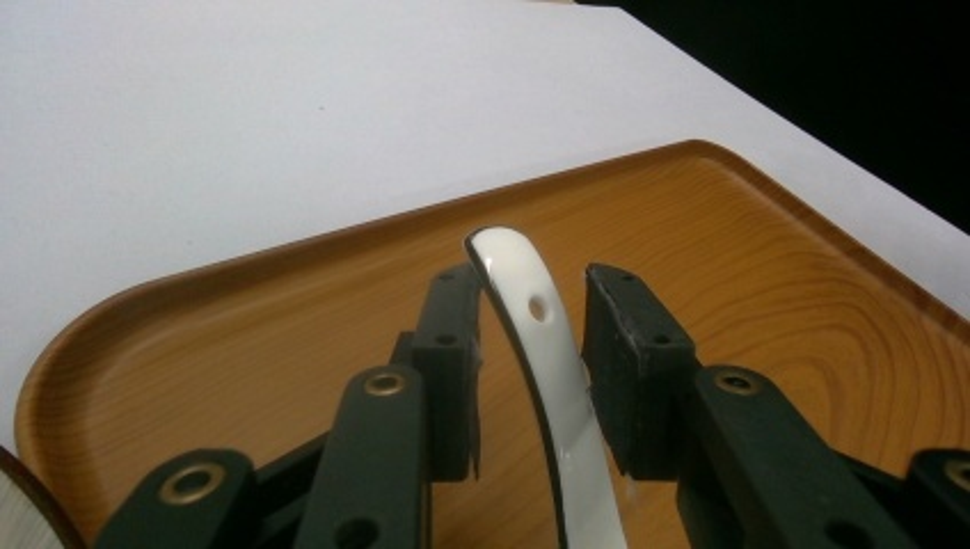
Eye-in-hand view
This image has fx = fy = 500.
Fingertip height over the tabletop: 53 mm
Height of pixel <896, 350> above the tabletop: 0 mm
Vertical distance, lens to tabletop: 132 mm
